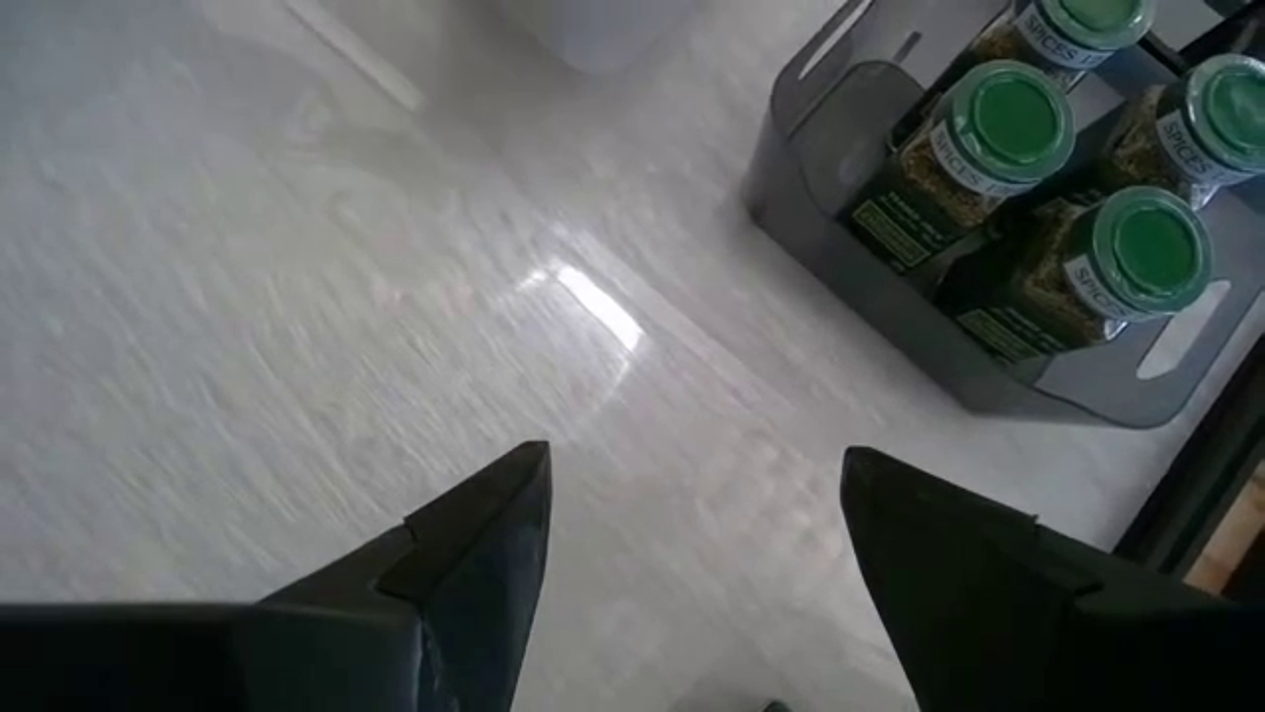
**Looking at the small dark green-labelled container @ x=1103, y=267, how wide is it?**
approximately 56 millimeters

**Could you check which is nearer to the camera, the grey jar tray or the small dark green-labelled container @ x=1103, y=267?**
the small dark green-labelled container

